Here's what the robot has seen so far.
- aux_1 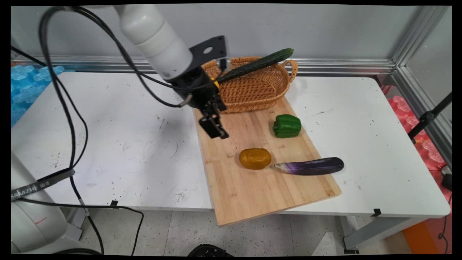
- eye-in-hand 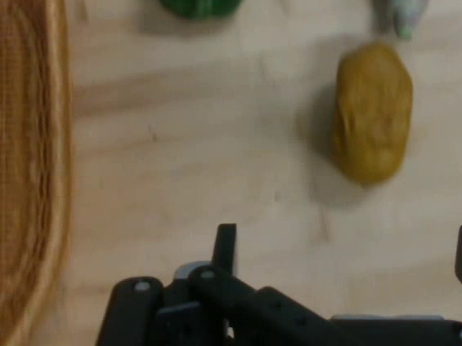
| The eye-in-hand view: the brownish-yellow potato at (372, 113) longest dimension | 0.09 m |
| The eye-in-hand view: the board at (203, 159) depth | 0.36 m |
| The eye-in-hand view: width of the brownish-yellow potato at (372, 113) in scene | 0.05 m |
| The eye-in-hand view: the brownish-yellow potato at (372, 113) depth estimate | 0.31 m |
